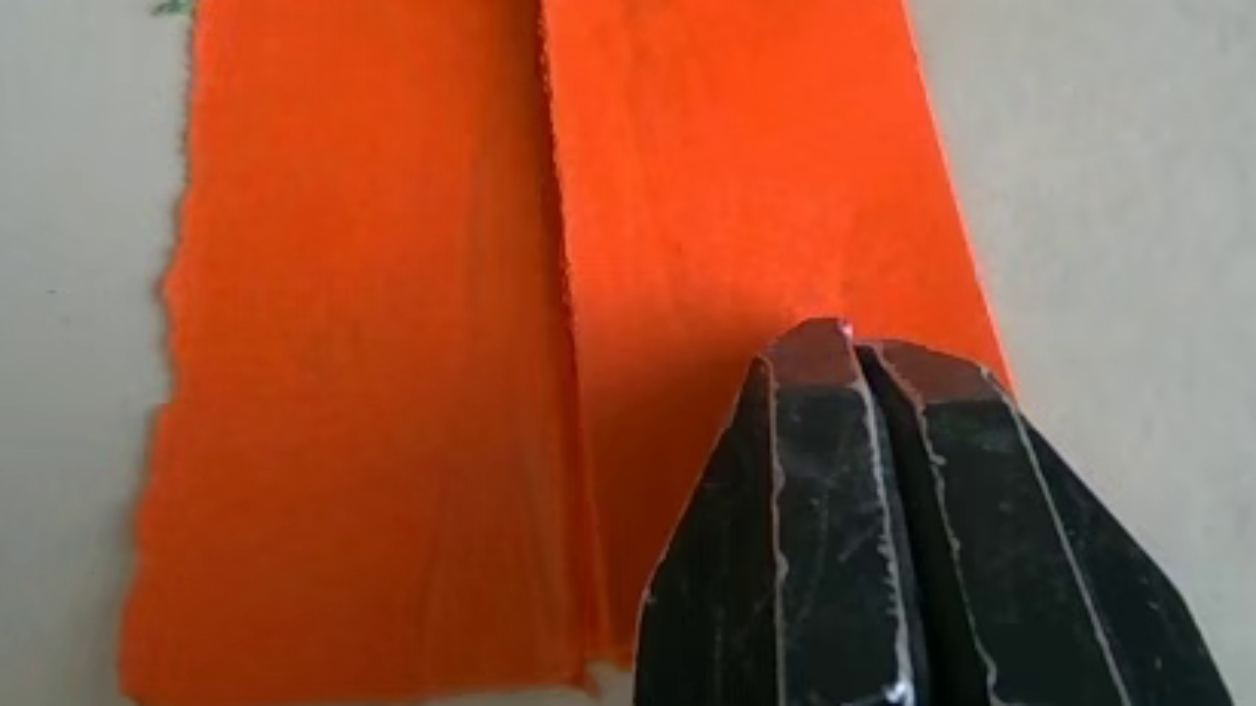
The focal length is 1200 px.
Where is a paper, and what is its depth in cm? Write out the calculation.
Location: (511, 209)
Edge pixels: (182, 231), (913, 41)
Apparent size = sqrt((913 - 182)^2 + (231 - 41)^2) = 755 px
Real size: about 7.6 cm
Depth = focal length * real size / apparent size = 1200 * 7.6 / 755 = 12.1 cm
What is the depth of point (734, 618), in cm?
6.3
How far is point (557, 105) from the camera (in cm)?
11.9
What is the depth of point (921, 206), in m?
0.117
